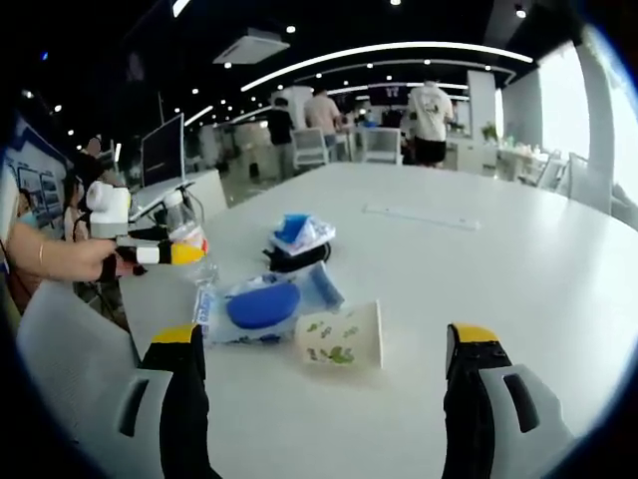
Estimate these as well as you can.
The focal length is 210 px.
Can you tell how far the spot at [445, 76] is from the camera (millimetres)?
Approximately 3643 millimetres

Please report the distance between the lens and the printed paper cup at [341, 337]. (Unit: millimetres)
Approximately 171 millimetres

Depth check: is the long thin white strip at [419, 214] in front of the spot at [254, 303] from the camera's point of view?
No

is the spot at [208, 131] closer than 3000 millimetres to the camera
No

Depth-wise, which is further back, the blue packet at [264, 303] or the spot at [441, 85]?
The spot at [441, 85]

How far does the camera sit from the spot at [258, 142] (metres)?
Approximately 4.848 metres

